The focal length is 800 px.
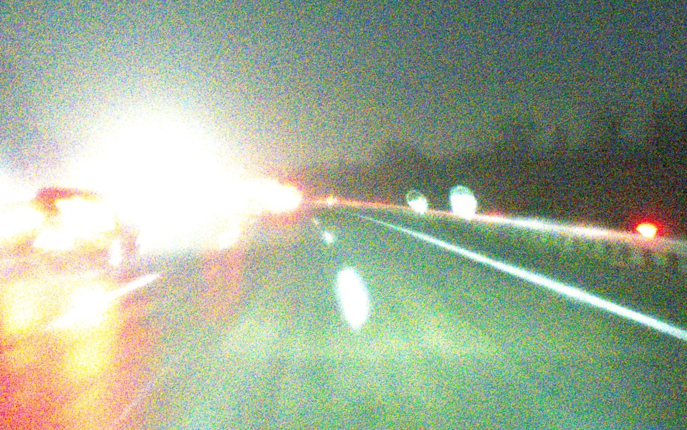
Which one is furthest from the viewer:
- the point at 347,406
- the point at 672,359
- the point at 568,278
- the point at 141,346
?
the point at 568,278

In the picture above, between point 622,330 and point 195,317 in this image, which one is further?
point 195,317

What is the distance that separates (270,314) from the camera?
10.7m

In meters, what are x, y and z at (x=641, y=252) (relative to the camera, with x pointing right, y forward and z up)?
(7.38, 19.47, -0.89)

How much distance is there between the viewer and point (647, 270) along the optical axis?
58.6 feet

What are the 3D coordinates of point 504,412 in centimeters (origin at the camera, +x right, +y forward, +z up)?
(119, 584, -138)

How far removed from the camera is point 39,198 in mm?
14263

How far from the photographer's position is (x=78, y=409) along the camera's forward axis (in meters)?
5.98

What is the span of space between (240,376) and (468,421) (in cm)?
225

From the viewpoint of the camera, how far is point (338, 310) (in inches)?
435

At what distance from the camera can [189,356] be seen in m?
7.84

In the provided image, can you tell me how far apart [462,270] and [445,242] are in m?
10.00

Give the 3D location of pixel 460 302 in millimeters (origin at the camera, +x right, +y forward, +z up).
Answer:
(1710, 11643, -1216)

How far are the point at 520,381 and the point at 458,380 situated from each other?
1.72 feet

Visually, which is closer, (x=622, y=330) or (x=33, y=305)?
(x=622, y=330)

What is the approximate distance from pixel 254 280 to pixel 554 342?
7547 millimetres

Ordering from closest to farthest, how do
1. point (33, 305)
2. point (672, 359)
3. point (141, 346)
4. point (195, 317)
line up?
point (672, 359)
point (141, 346)
point (195, 317)
point (33, 305)

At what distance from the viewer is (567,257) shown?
69.9 feet

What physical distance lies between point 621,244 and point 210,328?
46.3ft

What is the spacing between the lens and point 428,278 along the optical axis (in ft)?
49.8

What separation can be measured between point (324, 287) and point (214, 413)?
7.96 meters

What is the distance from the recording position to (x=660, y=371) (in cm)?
722

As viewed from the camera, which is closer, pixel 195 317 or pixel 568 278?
pixel 195 317
